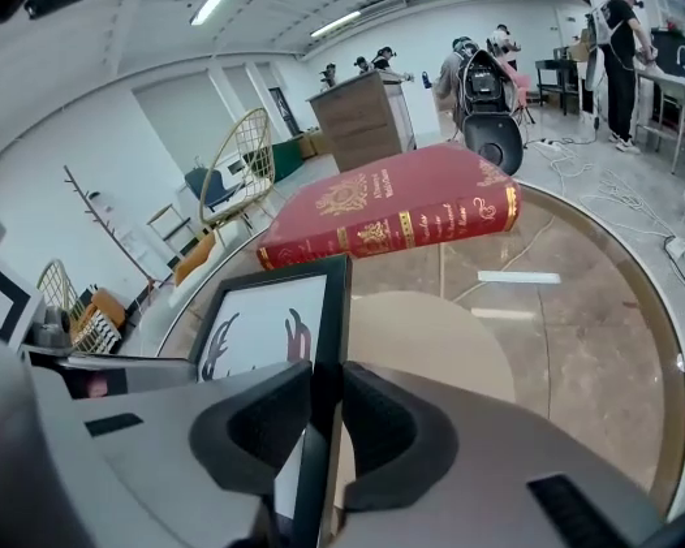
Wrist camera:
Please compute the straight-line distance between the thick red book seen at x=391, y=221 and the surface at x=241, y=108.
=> 4503mm.
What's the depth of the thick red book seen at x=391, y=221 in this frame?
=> 174mm.
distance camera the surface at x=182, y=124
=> 2052mm.
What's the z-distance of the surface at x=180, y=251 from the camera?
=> 2257mm.
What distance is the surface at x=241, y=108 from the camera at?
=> 2784mm.
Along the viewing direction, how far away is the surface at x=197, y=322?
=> 307mm.
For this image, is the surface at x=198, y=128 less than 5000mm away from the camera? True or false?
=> True.
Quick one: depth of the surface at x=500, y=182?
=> 141mm.
